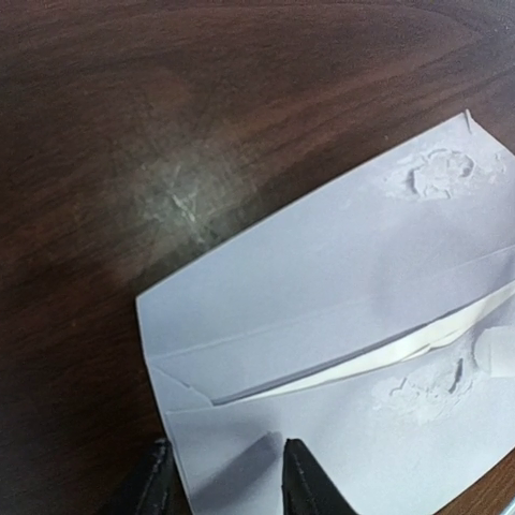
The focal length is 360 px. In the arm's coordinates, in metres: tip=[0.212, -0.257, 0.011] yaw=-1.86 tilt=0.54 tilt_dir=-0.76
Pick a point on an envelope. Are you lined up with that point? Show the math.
Envelope: pixel (324, 329)
Going straight down, the gripper lands at: (223, 446)
Error right in the picture ≈ 0.031 m
Error up in the picture ≈ 0.035 m
Picture right, in the arm's axes = (cos(yaw), sin(yaw)) = (cos(-1.86), sin(-1.86)) = (-0.285, -0.958)
Picture up, in the arm's axes = (-sin(yaw), cos(yaw)) = (0.958, -0.285)
Move = error right · picture right + error up · picture up = 0.031 · (-0.285, -0.958) + 0.035 · (0.958, -0.285) = (0.025, -0.040) m
Target = tip + move = (0.212, -0.257) + (0.025, -0.040) = (0.237, -0.297) m
Distance to move = √(0.025² + (-0.040)²) = 0.047 m
Lined up (within 0.02 m)? 0.047 ≥ 0.02, so no
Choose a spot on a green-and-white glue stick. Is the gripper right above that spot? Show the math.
Green-and-white glue stick: pixel (510, 351)
Going straight down, the gripper lands at: (223, 446)
Error right in the picture ≈ 0.110 m
Error up in the picture ≈ 0.022 m
Picture right, in the arm's axes = (cos(yaw), sin(yaw)) = (cos(-1.86), sin(-1.86)) = (-0.285, -0.958)
Picture up, in the arm's axes = (-sin(yaw), cos(yaw)) = (0.958, -0.285)
Move = error right · picture right + error up · picture up = 0.110 · (-0.285, -0.958) + 0.022 · (0.958, -0.285) = (-0.010, -0.112) m
Target = tip + move = (0.212, -0.257) + (-0.010, -0.112) = (0.202, -0.369) m
Distance to move = √((-0.010)² + (-0.112)²) = 0.112 m
Lined up (within 0.02 m)? 0.112 ≥ 0.02, so no
